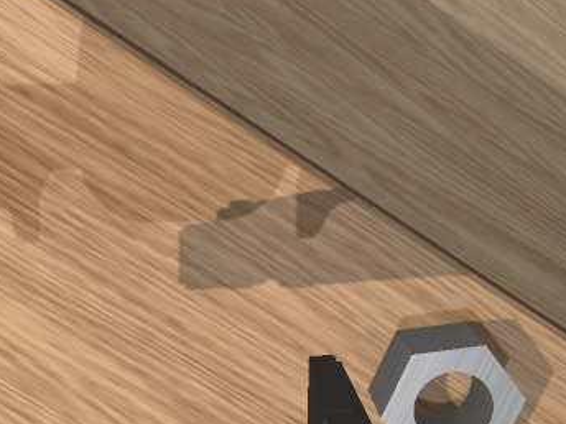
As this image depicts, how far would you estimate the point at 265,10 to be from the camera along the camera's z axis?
1096 mm

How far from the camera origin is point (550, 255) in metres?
1.21

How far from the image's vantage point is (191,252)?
0.25m

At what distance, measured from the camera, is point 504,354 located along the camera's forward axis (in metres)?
0.27

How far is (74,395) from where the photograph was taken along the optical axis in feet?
0.85
